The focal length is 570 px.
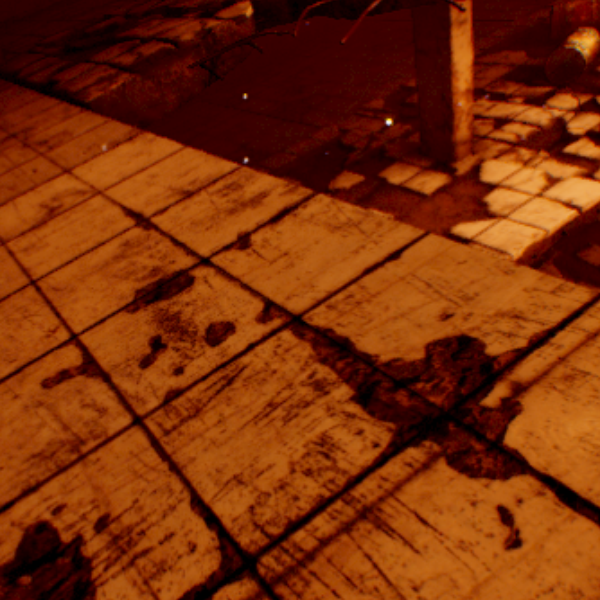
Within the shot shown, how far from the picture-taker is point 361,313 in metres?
1.71

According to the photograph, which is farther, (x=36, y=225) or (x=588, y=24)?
(x=588, y=24)

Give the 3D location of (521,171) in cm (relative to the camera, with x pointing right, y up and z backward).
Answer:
(274, 159, -810)

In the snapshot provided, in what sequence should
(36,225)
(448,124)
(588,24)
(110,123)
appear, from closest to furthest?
(36,225), (110,123), (448,124), (588,24)

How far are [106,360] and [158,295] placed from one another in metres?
0.34

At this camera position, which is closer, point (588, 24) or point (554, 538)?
point (554, 538)

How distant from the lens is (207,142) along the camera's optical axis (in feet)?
38.9

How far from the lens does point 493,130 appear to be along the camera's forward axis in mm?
9291

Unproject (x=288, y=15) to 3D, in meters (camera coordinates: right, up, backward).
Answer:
(-0.17, 2.79, -6.01)

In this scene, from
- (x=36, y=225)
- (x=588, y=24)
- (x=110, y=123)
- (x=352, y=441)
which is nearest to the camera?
(x=352, y=441)

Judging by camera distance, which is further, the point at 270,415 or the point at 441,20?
the point at 441,20

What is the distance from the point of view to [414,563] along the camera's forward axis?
1089 millimetres

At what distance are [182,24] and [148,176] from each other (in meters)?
3.59

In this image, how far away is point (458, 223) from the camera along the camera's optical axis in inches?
293

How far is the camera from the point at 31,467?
1449 millimetres

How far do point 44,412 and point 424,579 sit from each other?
1.16 meters

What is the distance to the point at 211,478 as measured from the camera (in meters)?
1.32

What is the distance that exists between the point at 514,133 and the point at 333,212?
7.67 m

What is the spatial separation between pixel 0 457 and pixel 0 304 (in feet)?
3.00

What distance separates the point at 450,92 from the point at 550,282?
7.03m

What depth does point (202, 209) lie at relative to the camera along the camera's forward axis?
8.17ft

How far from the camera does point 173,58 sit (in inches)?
202

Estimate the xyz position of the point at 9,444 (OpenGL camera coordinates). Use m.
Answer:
(-0.85, -0.42, -1.54)
